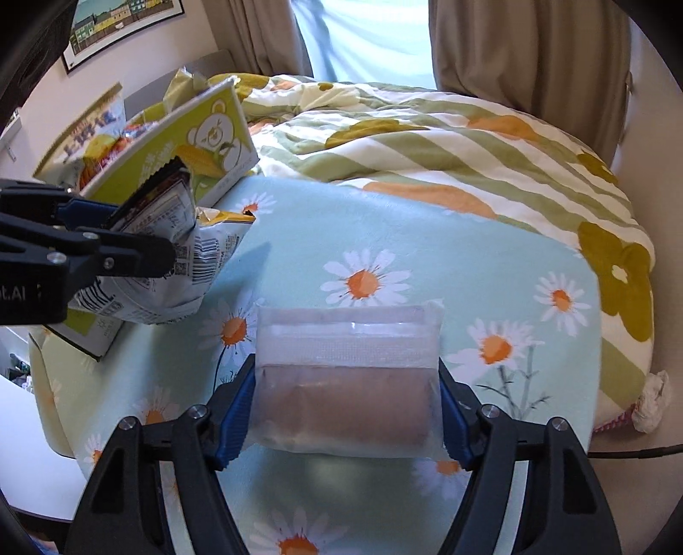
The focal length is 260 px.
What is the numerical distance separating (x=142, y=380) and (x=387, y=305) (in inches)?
7.98

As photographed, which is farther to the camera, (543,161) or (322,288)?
(543,161)

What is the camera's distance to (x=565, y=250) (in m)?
0.17

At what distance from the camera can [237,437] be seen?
2.91 inches

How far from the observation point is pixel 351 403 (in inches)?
3.37

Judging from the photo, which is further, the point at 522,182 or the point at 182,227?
the point at 522,182

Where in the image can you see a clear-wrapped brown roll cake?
(345, 397)

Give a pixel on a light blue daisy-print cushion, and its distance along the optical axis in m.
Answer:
(384, 238), 0.197 m

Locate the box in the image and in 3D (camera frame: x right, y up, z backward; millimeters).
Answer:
(179,144), at (-149, 134, -178)

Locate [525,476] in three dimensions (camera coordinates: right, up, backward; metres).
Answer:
(0.104, -0.105, -0.092)

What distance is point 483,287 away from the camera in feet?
0.53

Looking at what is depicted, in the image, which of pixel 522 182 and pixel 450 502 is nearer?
pixel 450 502

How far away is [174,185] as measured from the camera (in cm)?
8.4

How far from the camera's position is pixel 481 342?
142 millimetres

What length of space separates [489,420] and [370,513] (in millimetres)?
91

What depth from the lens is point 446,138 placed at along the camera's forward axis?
0.51m

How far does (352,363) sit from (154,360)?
177 mm

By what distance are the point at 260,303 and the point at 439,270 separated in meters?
0.13

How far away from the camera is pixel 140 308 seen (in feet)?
0.36

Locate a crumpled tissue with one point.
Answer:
[653, 401]

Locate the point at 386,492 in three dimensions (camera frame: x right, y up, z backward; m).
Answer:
(0.024, -0.106, -0.107)
